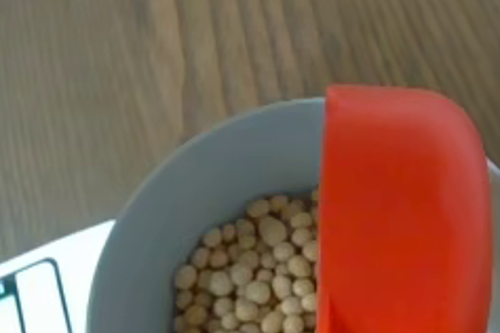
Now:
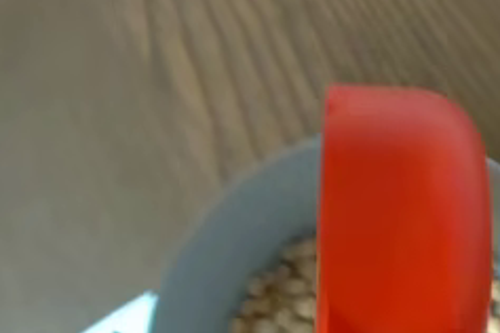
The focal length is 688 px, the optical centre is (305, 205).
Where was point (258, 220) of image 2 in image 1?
[230, 169]
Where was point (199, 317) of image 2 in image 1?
[151, 257]
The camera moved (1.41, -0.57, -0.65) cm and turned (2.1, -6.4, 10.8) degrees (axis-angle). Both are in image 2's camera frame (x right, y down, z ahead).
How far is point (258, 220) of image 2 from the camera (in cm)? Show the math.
Same point in image 1: (230, 169)
Lens distortion: small
With the camera's turn undone = (230, 169) rotated by (-2.1, 6.4, -10.8) degrees = (304, 202)
Shift in x = 304 - 258 = 46 px
Pixels from centre = 304 - 305 = -1 px
Depth = (focal length · move right - pixels from centre · move ahead) / shift = (688 · 1.41 - (-1) · (-0.65)) / 46 = (970.08 - 0.65) / 46 = 969.43 / 46 = 21.1 cm
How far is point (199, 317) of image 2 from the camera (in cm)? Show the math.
Same point in image 1: (151, 257)
Lens distortion: small
With the camera's turn undone = (151, 257) rotated by (-2.1, 6.4, -10.8) degrees = (244, 302)
Shift in x = 244 - 199 = 45 px
Pixels from centre = 244 - 305 = -61 px
Depth = (focal length · move right - pixels from centre · move ahead) / shift = (688 · 1.41 - (-61) · (-0.65)) / 45 = (970.08 - 39.65) / 45 = 930.43 / 45 = 20.7 cm
